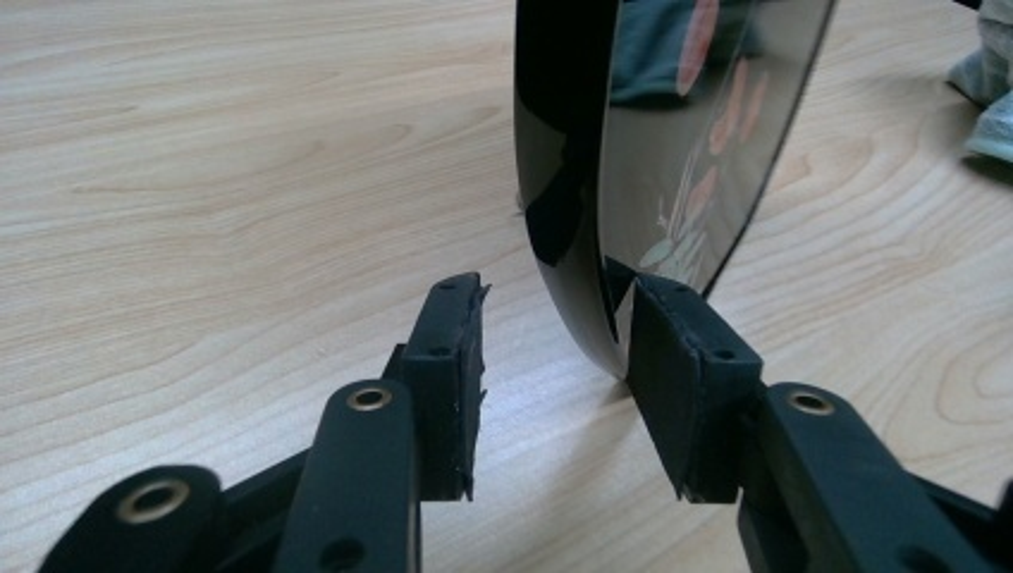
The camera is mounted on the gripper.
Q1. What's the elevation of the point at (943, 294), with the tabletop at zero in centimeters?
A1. 0.0 cm

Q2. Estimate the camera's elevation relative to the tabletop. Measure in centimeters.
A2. 14.8 cm

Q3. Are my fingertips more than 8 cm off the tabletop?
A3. no

